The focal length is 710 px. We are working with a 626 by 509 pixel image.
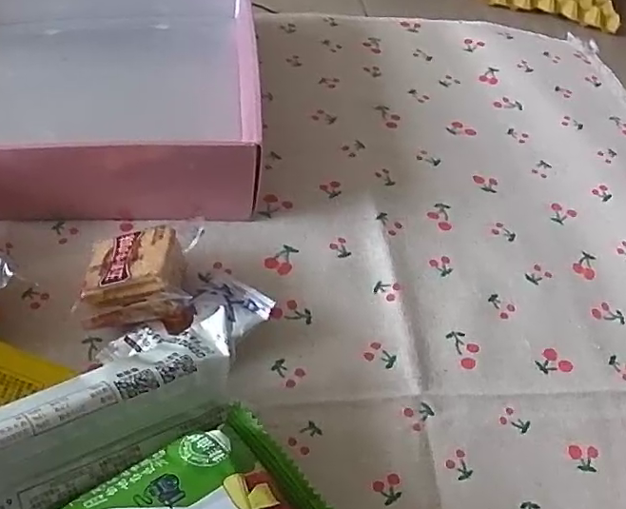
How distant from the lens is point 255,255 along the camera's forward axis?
0.319 metres

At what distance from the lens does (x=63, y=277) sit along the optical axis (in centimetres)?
29.8

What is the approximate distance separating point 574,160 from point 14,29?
35.9 cm

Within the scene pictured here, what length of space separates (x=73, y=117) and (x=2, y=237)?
95 millimetres

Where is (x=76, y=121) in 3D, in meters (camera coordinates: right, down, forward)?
(-0.126, -0.076, 0.372)

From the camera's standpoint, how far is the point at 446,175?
37.2cm

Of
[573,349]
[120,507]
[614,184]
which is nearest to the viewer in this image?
[120,507]

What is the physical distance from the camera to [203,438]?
20.8 centimetres

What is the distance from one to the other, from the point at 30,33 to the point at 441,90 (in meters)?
0.265

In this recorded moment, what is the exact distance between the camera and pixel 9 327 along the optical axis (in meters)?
0.276

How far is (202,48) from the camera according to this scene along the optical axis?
43.1 cm

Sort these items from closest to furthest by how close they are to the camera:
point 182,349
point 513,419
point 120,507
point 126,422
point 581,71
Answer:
point 120,507, point 126,422, point 182,349, point 513,419, point 581,71

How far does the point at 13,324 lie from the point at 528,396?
217 millimetres

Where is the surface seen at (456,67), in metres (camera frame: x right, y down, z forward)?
(0.096, -0.123, 0.448)

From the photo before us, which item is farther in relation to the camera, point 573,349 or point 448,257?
point 448,257

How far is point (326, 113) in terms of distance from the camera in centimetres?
39.7

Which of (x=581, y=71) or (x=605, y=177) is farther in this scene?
(x=581, y=71)

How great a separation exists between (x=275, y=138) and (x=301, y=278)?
0.328 feet

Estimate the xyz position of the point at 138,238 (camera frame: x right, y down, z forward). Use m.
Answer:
(-0.071, -0.007, 0.286)

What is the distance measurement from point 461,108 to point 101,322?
0.256 m

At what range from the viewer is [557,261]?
0.338 meters

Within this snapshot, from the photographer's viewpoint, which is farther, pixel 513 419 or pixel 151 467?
pixel 513 419

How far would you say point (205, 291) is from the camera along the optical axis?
286mm
